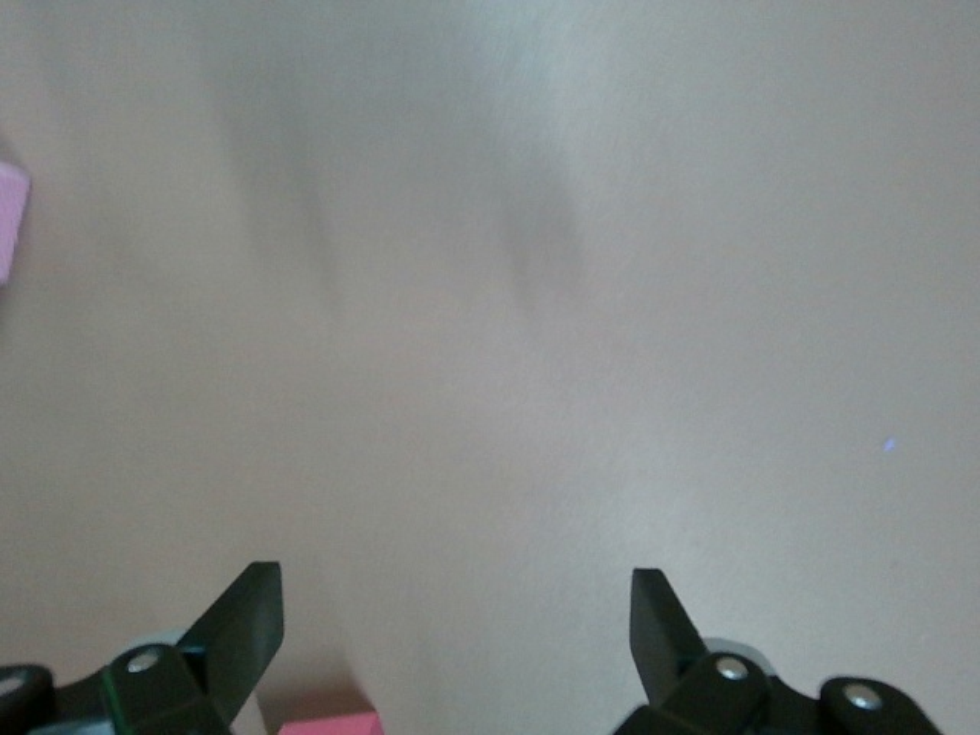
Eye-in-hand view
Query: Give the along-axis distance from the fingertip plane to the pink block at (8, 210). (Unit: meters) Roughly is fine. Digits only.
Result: 0.16
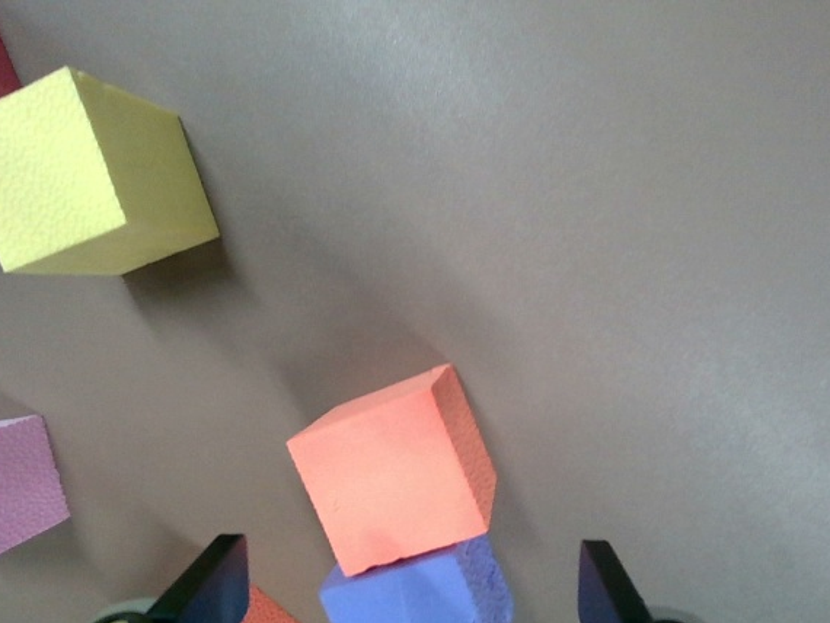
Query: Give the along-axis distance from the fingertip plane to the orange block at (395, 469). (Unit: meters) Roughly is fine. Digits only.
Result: 0.05
